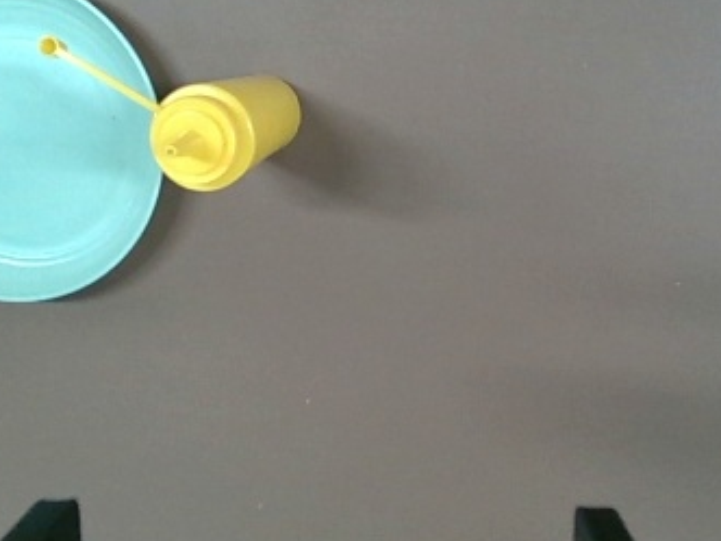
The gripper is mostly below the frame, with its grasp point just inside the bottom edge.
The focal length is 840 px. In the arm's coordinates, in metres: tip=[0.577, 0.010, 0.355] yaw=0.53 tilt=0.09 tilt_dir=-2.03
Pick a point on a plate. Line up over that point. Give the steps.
Plate: at (5, 170)
Where the gripper would land: (409, 221)
Error right in the image ≈ -0.251 m
Error up in the image ≈ 0.032 m
Image right, in the arm's axes = (cos(yaw), sin(yaw)) = (cos(0.53), sin(0.53)) = (0.863, 0.506)
Image up, in the arm's axes = (-sin(yaw), cos(yaw)) = (-0.506, 0.863)
Move = error right × image right + error up × image up = -0.251 × (0.863, 0.506) + 0.032 × (-0.506, 0.863) = (-0.233, -0.099) m
New position = tip + move = (0.577, 0.010) + (-0.233, -0.099) = (0.344, -0.089) m
Length of the move = √((-0.233)² + (-0.099)²) = 0.253 m
Already lined up (within 0.02 m)? 0.253 ≥ 0.02, so no
